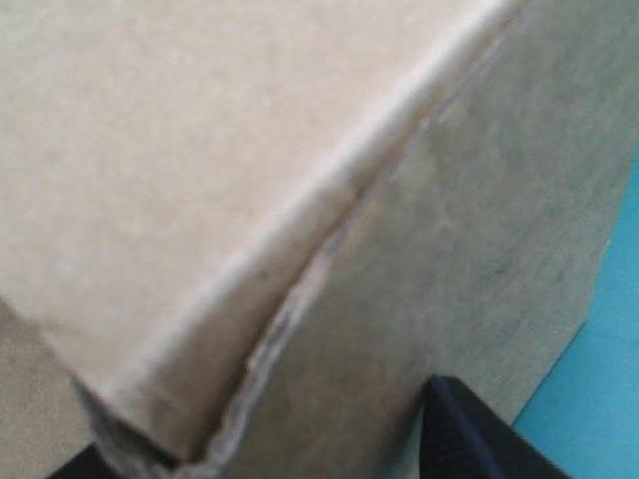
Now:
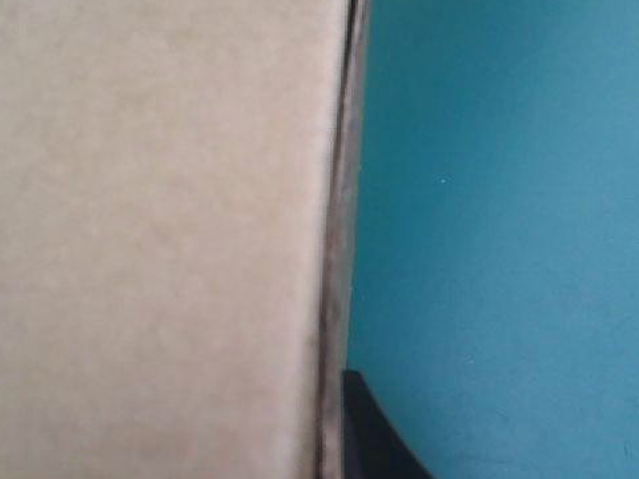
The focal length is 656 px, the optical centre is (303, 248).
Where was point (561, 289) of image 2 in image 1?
out of view
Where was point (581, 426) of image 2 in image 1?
out of view
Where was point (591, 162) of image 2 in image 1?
out of view
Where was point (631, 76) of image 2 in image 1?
out of view
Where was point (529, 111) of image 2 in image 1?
out of view
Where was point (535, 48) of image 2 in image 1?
out of view
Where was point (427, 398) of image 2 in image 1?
[604, 293]
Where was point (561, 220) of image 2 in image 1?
out of view
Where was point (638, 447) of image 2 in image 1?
out of view
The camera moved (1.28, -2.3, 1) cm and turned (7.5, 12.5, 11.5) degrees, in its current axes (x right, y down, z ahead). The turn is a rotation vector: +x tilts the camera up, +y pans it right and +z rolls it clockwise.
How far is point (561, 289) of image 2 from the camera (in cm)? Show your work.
In image 1: out of view, so can't triangulate
Depth by eye ≈ 24.2 cm
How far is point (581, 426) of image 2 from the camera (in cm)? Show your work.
In image 1: out of view, so can't triangulate
Depth by eye ≈ 22.1 cm
